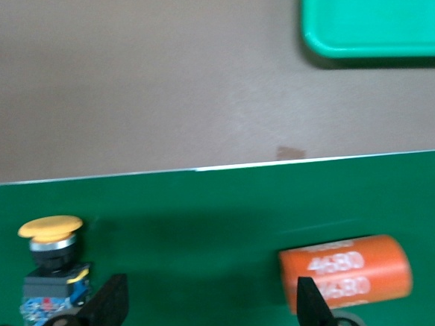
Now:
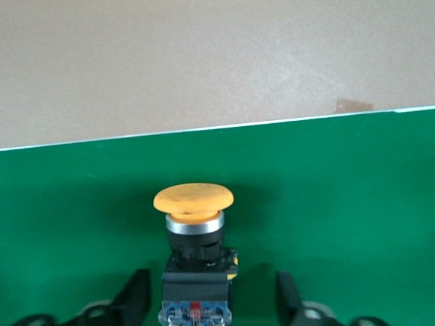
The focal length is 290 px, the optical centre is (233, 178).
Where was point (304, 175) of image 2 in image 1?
[236, 205]
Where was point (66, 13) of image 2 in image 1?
[77, 82]
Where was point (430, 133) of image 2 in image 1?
[324, 177]
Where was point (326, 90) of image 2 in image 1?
[269, 140]
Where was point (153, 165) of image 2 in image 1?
[129, 196]
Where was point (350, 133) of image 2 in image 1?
[267, 176]
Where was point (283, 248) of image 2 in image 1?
[221, 258]
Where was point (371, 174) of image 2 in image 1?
[284, 205]
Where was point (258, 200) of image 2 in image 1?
[203, 222]
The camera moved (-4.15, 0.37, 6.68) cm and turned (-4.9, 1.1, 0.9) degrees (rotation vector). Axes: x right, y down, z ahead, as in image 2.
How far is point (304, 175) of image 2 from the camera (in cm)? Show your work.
In image 1: (236, 205)
Lens distortion: small
Without the rotation = (236, 205) rotated by (4.9, -1.1, -0.9) degrees = (231, 180)
Parallax in x = 231 - 304 = -73 px
Pixels from centre = 231 - 233 = -2 px
Depth = (focal length * move right - pixels from centre * move ahead) / parallax = (290 * (-4.15) - (-2) * 6.68) / (-73) = (-1203.5 - (-13.36)) / (-73) = -1190.14 / (-73) = 16.3 cm
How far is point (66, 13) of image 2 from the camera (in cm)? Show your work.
In image 1: (77, 82)
Lens distortion: small
Without the rotation = (77, 82) rotated by (4.9, -1.1, -0.9) degrees = (63, 55)
Parallax in y = 55 - 13 = 42 px
Pixels from centre = 55 - 178 = -123 px
Depth = (focal length * move down - pixels from centre * move ahead) / parallax = (290 * 0.37 - (-123) * 6.68) / 42 = (107.3 - (-821.64)) / 42 = 928.94 / 42 = 22.1 cm
